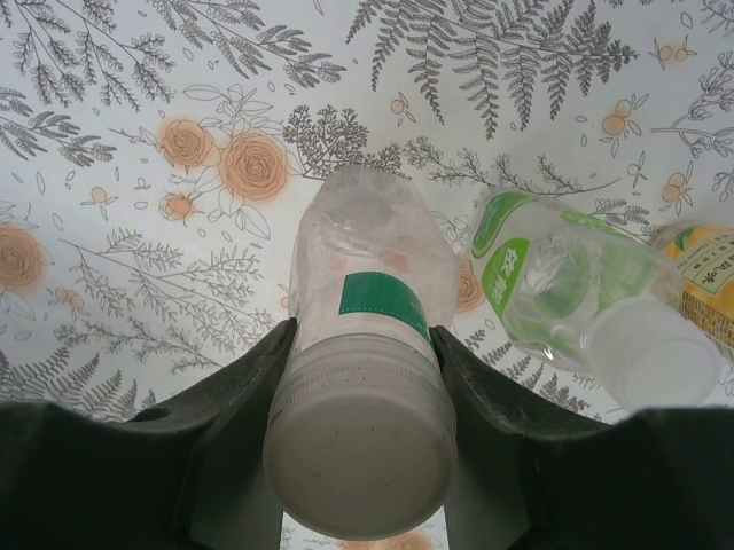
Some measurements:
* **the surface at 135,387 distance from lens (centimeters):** 32.1
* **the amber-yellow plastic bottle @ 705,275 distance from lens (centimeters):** 23.0
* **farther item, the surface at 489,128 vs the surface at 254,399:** surface at 489,128
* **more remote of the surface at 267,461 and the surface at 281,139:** surface at 281,139
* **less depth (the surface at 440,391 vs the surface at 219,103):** surface at 440,391
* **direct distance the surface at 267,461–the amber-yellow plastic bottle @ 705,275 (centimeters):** 24.2
